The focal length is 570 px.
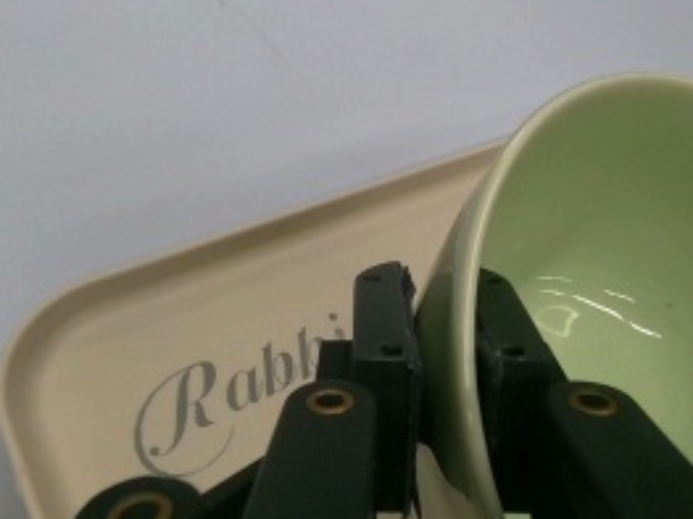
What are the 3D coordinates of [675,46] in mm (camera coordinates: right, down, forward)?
(214, -139, 366)

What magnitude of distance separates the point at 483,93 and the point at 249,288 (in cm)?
16.9

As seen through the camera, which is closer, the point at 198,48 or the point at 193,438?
the point at 193,438

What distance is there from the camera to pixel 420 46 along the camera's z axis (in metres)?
0.30

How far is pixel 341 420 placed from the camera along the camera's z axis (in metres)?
0.07

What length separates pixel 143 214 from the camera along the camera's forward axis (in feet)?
0.70

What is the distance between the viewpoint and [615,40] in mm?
353

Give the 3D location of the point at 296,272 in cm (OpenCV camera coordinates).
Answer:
(-1.8, 0.5, 21.3)

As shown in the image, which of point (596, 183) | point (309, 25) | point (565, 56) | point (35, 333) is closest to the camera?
point (596, 183)

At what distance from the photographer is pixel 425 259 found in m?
0.23

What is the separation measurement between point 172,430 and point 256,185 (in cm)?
10.2

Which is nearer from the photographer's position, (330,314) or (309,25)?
(330,314)

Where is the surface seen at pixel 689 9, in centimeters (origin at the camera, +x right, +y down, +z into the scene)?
(24.1, -17.6, 39.6)

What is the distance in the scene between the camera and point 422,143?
0.874 feet

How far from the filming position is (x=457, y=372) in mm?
74

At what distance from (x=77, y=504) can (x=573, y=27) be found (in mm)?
355

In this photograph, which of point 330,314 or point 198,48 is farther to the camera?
point 198,48

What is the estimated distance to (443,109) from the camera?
0.28m

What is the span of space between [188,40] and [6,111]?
0.08 m

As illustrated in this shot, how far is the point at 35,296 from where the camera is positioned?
0.623 feet

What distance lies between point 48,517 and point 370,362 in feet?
0.41

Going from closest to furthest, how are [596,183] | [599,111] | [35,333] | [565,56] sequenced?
1. [599,111]
2. [596,183]
3. [35,333]
4. [565,56]

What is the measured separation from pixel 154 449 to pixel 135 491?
122mm
